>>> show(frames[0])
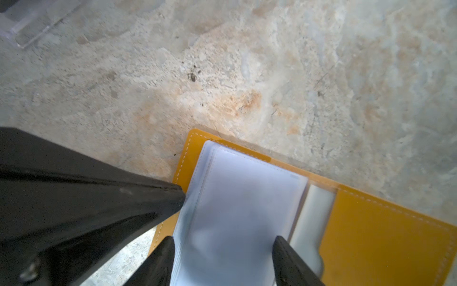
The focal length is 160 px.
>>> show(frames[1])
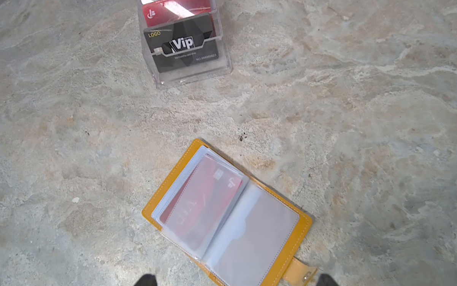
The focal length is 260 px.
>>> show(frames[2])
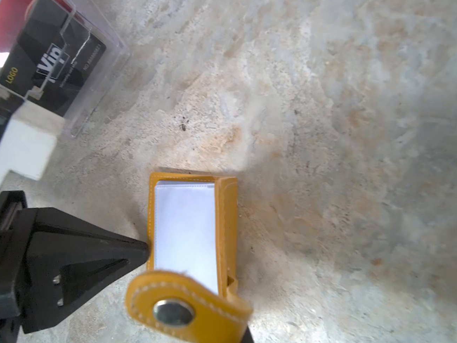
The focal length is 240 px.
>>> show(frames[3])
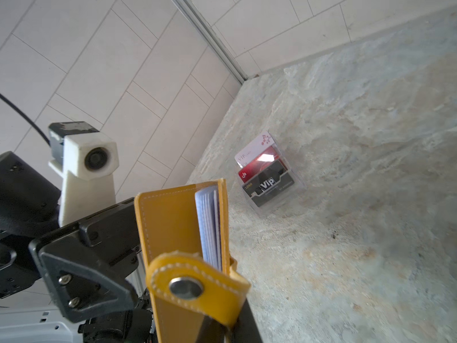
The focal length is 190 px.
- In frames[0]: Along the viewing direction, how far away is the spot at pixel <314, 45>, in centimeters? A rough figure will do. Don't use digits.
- Eleven centimetres
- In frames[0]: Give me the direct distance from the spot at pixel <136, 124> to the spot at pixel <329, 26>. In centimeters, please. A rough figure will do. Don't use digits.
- Fifteen centimetres
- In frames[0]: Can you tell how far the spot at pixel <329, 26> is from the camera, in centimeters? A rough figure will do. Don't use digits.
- Eleven centimetres
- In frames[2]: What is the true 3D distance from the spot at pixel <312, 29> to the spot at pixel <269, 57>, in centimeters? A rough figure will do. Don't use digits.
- Three centimetres
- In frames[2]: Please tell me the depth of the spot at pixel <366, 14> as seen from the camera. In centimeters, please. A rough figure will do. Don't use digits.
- Fifteen centimetres
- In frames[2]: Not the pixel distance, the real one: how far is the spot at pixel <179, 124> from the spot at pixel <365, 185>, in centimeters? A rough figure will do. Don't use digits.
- Fourteen centimetres
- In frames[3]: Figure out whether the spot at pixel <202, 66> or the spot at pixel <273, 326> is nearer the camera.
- The spot at pixel <273, 326>
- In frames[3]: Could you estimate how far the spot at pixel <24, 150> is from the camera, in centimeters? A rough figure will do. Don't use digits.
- Fifty-two centimetres
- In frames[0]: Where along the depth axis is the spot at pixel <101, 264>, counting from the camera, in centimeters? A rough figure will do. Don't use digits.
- Eight centimetres
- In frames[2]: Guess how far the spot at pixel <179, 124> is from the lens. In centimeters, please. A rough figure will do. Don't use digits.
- Twenty centimetres
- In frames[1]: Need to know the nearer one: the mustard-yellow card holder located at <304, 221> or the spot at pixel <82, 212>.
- The mustard-yellow card holder located at <304, 221>
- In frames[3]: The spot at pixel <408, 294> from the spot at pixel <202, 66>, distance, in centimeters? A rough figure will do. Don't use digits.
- Seventy-eight centimetres
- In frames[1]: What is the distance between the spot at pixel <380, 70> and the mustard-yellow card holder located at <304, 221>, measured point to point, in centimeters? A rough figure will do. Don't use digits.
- Twenty centimetres
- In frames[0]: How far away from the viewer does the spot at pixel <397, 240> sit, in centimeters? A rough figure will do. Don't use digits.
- Ten centimetres
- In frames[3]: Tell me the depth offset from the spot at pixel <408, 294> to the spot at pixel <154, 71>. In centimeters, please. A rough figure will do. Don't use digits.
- Forty-six centimetres
